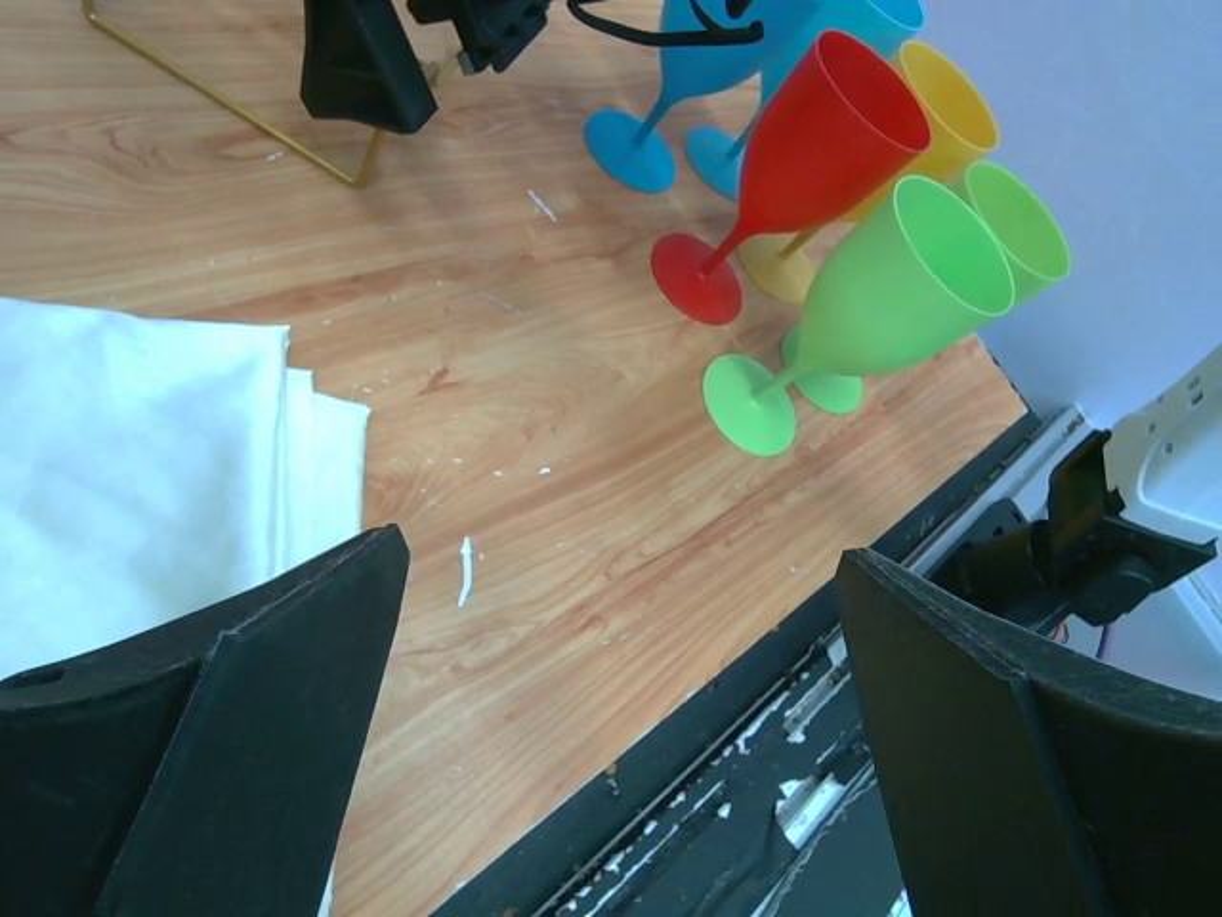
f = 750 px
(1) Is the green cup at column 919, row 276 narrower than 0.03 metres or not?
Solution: No.
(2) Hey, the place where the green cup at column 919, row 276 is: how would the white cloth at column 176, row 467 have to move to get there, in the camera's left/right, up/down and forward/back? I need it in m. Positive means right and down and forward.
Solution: [0.307, -0.087, 0.055]
